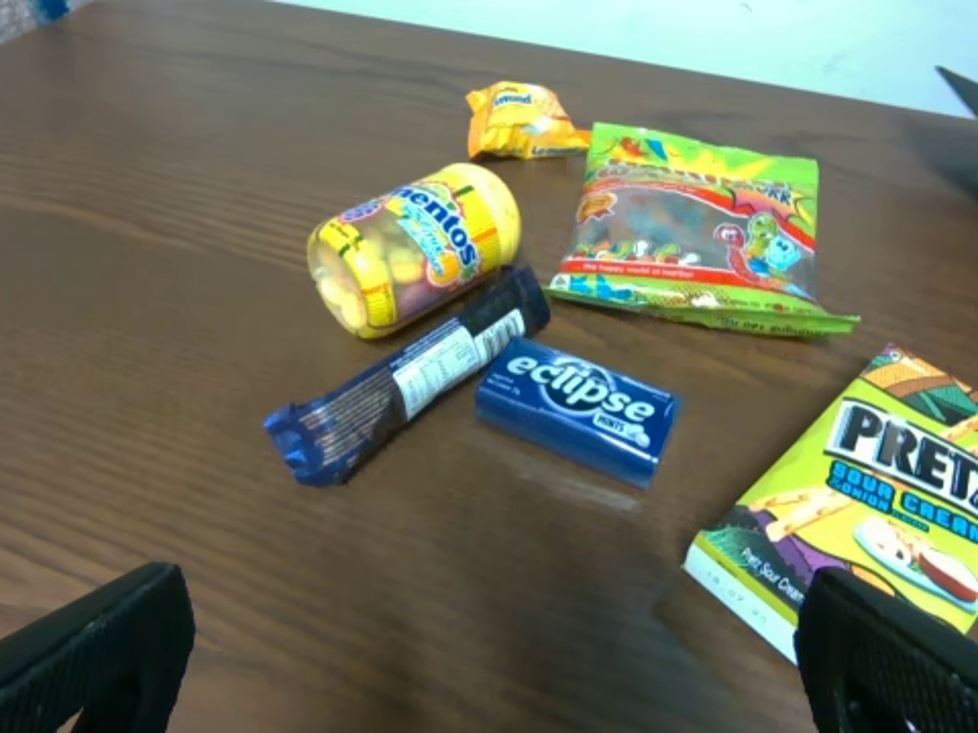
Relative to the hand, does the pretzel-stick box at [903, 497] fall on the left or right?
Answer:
Right.
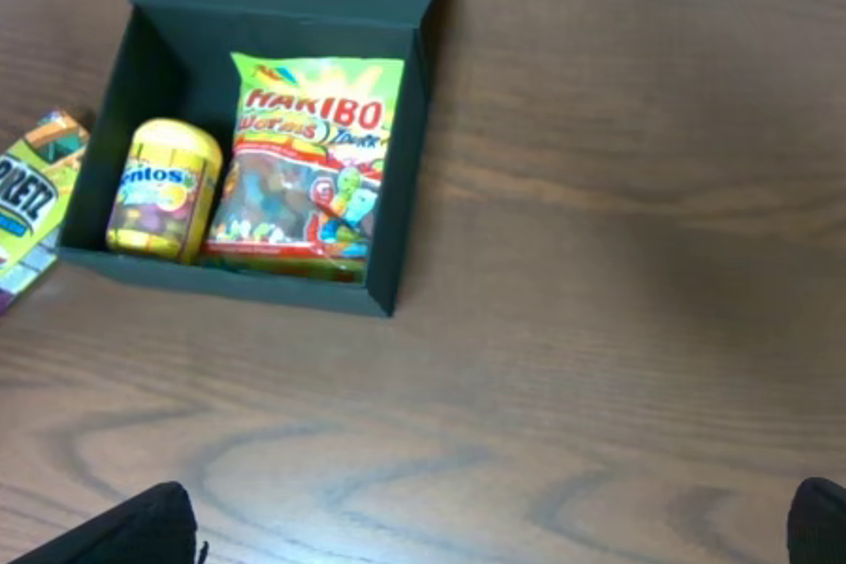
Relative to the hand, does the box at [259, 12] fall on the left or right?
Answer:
Left.
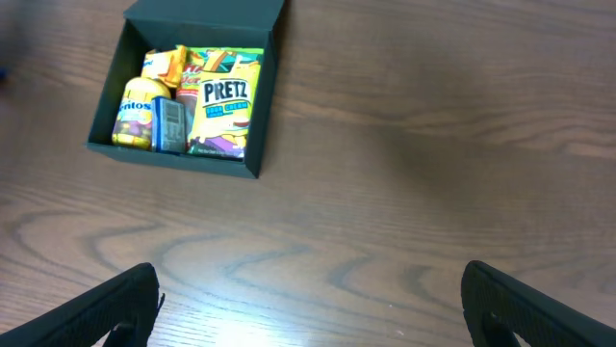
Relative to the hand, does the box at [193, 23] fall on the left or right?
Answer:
Left.
